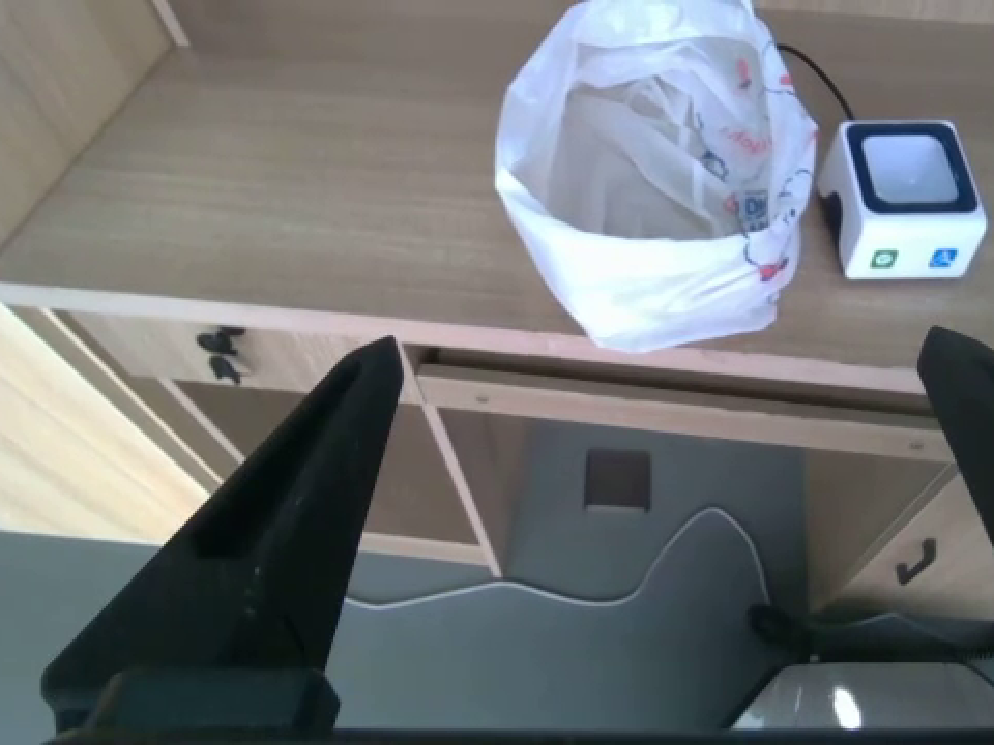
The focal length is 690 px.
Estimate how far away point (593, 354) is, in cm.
49.0
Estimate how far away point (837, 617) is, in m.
1.037
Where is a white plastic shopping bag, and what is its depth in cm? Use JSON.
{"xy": [657, 127], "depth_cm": 59.2}
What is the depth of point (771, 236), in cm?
41.8
